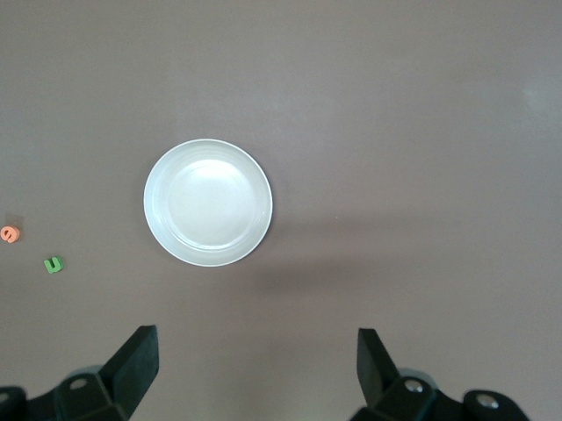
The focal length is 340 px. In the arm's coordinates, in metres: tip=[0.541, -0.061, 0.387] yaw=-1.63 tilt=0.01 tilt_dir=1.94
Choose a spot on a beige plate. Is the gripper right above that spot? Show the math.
Beige plate: pixel (208, 203)
Where the gripper would land: (276, 220)
Gap right in the picture ≈ -0.108 m
Gap up in the picture ≈ 0.030 m
Picture right, in the arm's axes = (cos(yaw), sin(yaw)) = (cos(-1.63), sin(-1.63)) = (-0.059, -0.998)
Picture up, in the arm's axes = (-sin(yaw), cos(yaw)) = (0.998, -0.059)
Move = gap right × picture right + gap up × picture up = -0.108 × (-0.059, -0.998) + 0.030 × (0.998, -0.059) = (0.036, 0.106) m
Target = tip + move = (0.541, -0.061) + (0.036, 0.106) = (0.577, 0.045) m
Length of the move = √(0.036² + 0.106²) = 0.112 m
Lined up (within 0.02 m)? 0.112 ≥ 0.02, so no
